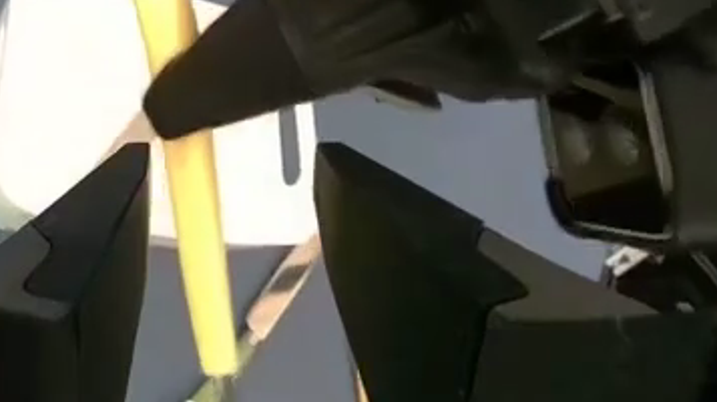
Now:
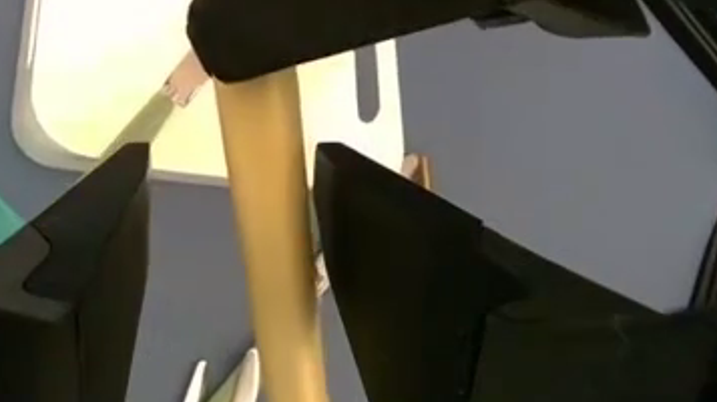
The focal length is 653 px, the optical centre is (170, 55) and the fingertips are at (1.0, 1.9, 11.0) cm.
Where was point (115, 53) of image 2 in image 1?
[66, 123]
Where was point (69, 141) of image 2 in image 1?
[23, 202]
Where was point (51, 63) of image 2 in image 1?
[9, 130]
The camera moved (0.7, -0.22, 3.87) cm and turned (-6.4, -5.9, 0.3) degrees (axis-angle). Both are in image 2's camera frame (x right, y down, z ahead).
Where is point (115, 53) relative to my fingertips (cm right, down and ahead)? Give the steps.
In image 1: (66, 123)
Lens distortion: small
Without the rotation = (66, 123) rotated by (6.4, 5.9, -0.3) degrees = (135, 50)
Disparity in x = 135 - 115 = 20 px
Pixels from centre = 135 - 170 = -35 px
Depth = (focal length * move right - pixels from centre * move ahead) / disparity = (653 * 0.7 - (-35) * 3.87) / 20 = (457.1 - (-135.45)) / 20 = 592.55 / 20 = 29.6 cm
Right of the camera = (x - centre x) * depth / focal length = (115 - 170) * 29.6 / 653 = -2.5 cm
Down from the camera = (y - centre y) * depth / focal length = (53 - 55) * 29.6 / 653 = -0.1 cm
Offset = (right, down, depth) - fingertips = (-2.5, -0.1, 29.6) - (1.0, 1.9, 11.0) = (-3.5, -2.0, 18.6) cm
Between the fingers? no
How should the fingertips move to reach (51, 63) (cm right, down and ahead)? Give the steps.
In image 1: (9, 130)
Lens distortion: small
Without the rotation = (9, 130) rotated by (6.4, 5.9, -0.3) degrees = (80, 57)
Disparity in x = 80 - 51 = 29 px
Pixels from centre = 80 - 170 = -90 px
Depth = (focal length * move right - pixels from centre * move ahead) / disparity = (653 * 0.7 - (-90) * 3.87) / 29 = (457.1 - (-348.3)) / 29 = 805.4 / 29 = 27.8 cm
Right of the camera = (x - centre x) * depth / focal length = (51 - 170) * 27.8 / 653 = -5.1 cm
Down from the camera = (y - centre y) * depth / focal length = (63 - 55) * 27.8 / 653 = 0.3 cm
Offset = (right, down, depth) - fingertips = (-5.1, 0.3, 27.8) - (1.0, 1.9, 11.0) = (-6.1, -1.6, 16.8) cm
Between the fingers? no
